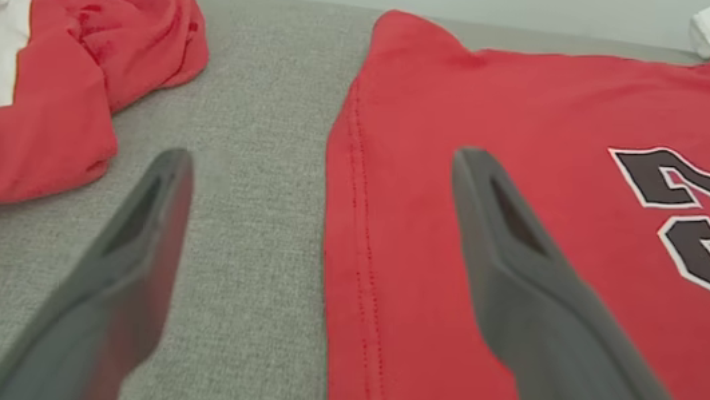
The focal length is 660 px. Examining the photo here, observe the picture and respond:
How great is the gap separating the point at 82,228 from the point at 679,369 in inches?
8.52

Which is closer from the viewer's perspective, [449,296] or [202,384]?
[202,384]

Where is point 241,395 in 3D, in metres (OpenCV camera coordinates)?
(-0.036, 0.060, 0.212)

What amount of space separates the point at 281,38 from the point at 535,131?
157mm

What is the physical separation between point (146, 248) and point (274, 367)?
0.467 feet

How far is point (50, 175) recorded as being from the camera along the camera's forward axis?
0.25m

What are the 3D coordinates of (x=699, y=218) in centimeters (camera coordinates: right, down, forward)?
(14.5, 0.7, 28.8)

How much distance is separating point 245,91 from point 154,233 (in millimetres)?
250

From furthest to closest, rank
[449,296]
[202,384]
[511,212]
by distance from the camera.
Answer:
[449,296] → [202,384] → [511,212]

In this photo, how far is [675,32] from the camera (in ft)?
2.09

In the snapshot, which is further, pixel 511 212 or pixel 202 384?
pixel 202 384

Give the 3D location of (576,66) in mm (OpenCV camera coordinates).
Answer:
(128, -78, 382)

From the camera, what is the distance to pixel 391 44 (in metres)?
0.34

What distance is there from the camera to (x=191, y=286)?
235mm

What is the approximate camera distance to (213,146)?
0.959 feet

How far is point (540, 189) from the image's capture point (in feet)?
0.95

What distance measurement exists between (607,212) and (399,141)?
3.63 inches

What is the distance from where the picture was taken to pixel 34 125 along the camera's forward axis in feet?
0.83

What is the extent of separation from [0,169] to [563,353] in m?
0.23

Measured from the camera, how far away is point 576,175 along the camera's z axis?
30.1 centimetres

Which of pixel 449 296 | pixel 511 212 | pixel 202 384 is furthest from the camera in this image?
pixel 449 296

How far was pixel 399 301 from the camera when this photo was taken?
0.23m
